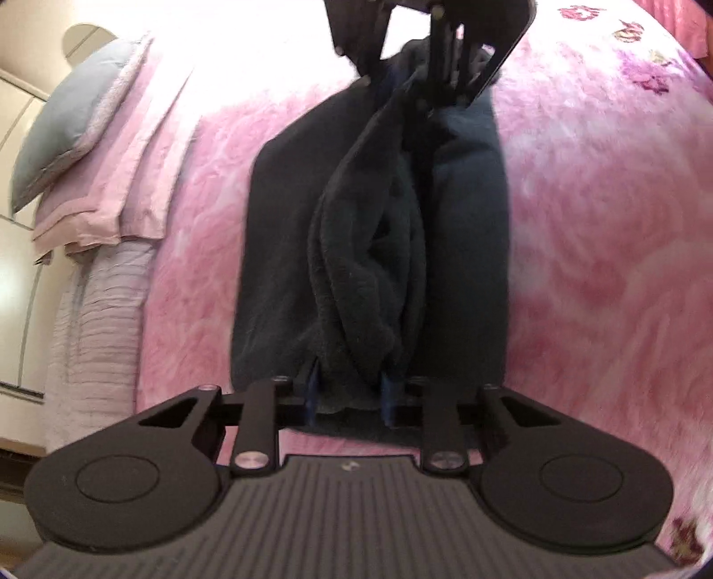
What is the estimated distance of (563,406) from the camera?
0.15 meters

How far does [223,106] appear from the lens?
66.4 cm

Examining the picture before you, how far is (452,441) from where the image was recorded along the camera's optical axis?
0.07m

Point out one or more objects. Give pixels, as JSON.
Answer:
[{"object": "dark garment", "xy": [370, 250]}]

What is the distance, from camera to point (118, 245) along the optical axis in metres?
0.51

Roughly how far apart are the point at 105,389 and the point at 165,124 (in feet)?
1.79

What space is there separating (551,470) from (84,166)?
0.66 m

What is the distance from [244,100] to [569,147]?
632 millimetres

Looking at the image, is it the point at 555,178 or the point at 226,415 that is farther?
the point at 555,178

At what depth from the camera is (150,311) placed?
0.53m

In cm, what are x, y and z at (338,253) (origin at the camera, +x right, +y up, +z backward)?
(-0.6, 1.6, -12.8)

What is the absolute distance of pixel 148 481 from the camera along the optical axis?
48 millimetres

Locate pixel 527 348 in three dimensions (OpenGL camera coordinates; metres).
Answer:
(0.103, -0.032, -0.177)

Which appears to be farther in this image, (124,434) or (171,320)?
(171,320)

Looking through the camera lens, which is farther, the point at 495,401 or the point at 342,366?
the point at 342,366

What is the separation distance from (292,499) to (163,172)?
2.143 feet

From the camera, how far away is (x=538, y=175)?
0.20 meters

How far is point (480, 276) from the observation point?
0.18 meters
